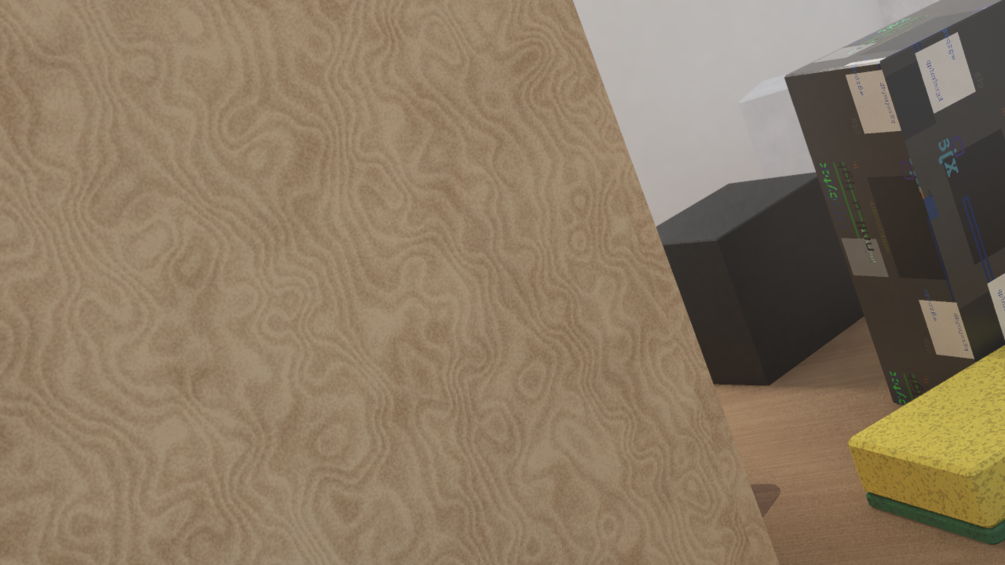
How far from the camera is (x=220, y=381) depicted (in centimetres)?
32.7

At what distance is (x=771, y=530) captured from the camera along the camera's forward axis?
0.562m

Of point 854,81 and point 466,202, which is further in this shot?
point 854,81

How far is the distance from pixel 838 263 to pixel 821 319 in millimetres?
33

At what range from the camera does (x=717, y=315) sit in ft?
2.354

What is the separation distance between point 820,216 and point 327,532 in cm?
45.8

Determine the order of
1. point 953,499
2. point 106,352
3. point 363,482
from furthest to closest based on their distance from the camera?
point 953,499
point 363,482
point 106,352

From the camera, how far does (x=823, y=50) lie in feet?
13.859

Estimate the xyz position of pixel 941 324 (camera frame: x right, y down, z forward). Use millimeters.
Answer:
(181, 17, 582)

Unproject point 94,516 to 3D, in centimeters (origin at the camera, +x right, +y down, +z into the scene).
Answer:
(-8.9, 5.1, 30.7)

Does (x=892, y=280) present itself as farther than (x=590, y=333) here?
Yes

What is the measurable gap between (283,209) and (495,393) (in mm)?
78

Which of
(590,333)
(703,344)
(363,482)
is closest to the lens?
(363,482)

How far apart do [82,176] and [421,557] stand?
128 millimetres

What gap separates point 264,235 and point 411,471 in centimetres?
7.2

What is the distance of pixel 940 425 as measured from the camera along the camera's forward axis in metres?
0.524

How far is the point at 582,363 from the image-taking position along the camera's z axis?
0.396 m

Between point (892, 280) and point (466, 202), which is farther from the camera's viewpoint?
point (892, 280)

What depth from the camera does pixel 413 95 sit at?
36.5 cm

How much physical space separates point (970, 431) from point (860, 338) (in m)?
0.218

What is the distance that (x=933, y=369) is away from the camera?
59.9 centimetres

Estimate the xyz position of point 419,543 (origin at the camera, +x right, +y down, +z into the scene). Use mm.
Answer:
(-21, 66, 359)

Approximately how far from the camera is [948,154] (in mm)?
563
